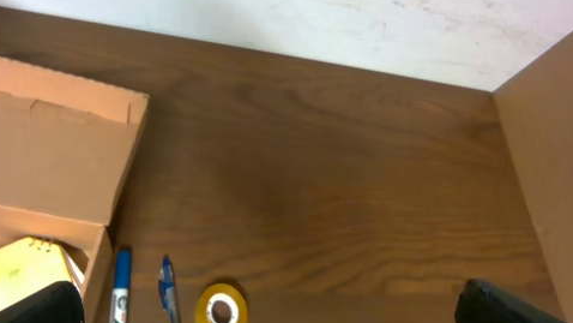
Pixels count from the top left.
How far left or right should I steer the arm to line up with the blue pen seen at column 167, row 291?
Left by 106 mm

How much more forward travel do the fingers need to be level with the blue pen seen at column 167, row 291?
Around 247 mm

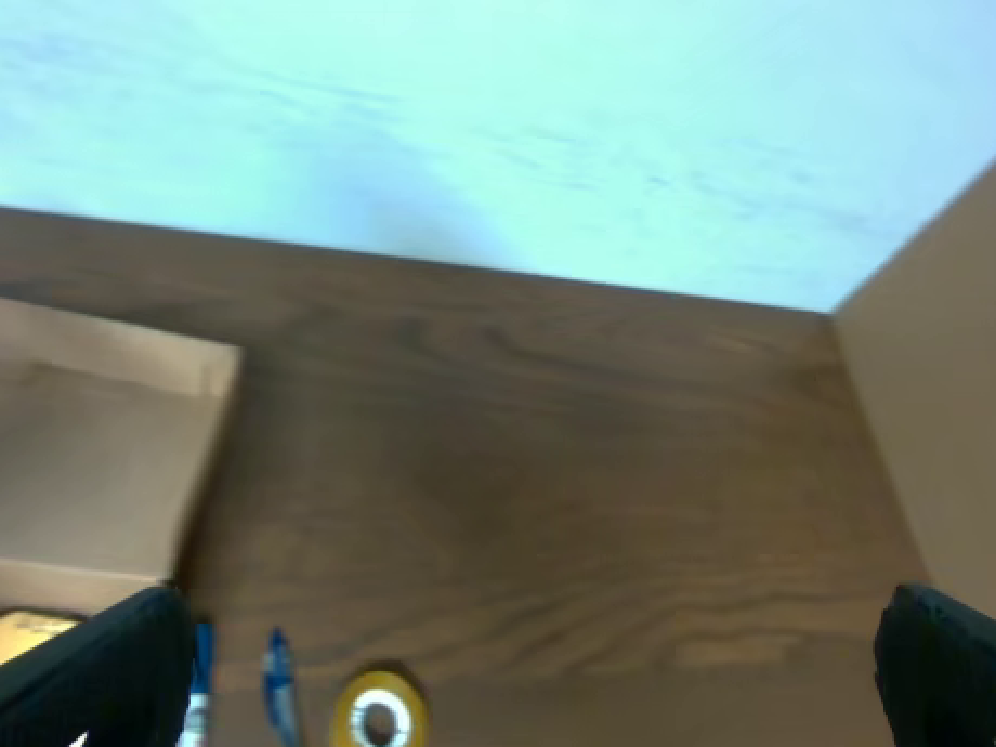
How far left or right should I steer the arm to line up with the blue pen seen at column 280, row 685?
Left by 150 mm

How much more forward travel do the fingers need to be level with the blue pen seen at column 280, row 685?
Around 230 mm

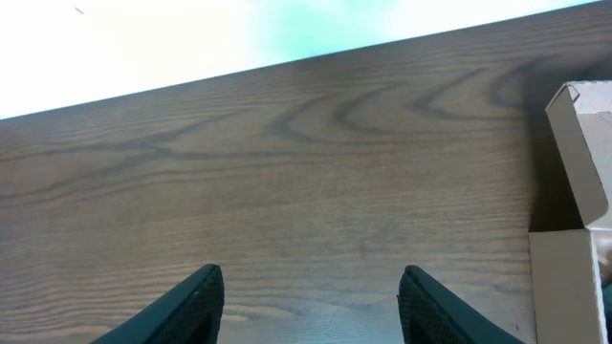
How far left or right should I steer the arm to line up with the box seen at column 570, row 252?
Right by 251 mm

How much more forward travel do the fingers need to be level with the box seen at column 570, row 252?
Around 160 mm

